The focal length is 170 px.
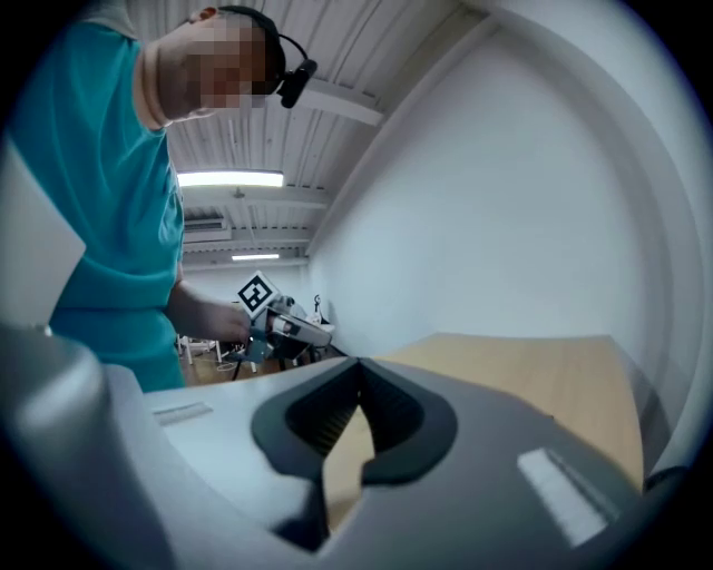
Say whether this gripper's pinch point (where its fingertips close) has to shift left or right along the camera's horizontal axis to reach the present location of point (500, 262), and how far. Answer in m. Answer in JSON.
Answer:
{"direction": "right", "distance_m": 0.734}

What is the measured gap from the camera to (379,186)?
1.55 meters

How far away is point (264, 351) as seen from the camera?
0.26m

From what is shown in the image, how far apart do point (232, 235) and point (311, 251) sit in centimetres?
198.4

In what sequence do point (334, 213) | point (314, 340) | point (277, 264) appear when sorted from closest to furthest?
point (314, 340) < point (334, 213) < point (277, 264)

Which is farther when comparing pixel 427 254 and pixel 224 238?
pixel 224 238

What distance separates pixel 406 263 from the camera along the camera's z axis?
1356mm

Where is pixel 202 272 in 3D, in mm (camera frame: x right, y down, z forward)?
(-4699, -290, 3991)

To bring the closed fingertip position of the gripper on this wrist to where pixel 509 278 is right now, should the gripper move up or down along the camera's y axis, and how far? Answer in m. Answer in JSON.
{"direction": "up", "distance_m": 0.068}

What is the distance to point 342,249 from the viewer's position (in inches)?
98.64

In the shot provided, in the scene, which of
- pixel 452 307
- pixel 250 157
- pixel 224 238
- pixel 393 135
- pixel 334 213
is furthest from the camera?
pixel 224 238

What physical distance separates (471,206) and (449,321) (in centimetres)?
72.5

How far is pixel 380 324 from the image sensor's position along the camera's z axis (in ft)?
5.83

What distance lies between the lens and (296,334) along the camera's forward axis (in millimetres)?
269

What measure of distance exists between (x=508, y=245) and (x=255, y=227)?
4.41m

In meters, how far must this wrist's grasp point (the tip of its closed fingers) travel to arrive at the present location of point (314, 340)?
0.19

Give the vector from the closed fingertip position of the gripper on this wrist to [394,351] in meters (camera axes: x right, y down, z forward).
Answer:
(0.209, 0.332, 0.774)

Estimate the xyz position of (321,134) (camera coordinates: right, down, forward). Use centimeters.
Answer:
(-42.3, -169.4, 153.9)

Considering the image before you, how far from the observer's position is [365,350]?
2.12 meters

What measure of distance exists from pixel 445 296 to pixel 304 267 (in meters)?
4.57

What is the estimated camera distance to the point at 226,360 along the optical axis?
9.535ft

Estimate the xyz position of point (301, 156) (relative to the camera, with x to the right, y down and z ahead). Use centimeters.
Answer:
(-74.0, -163.0, 182.7)

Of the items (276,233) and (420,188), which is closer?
(420,188)

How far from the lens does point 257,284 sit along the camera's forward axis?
272 millimetres

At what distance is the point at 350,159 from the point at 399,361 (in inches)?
84.67

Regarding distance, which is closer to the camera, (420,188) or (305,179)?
(420,188)

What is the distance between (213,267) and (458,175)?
5.70m
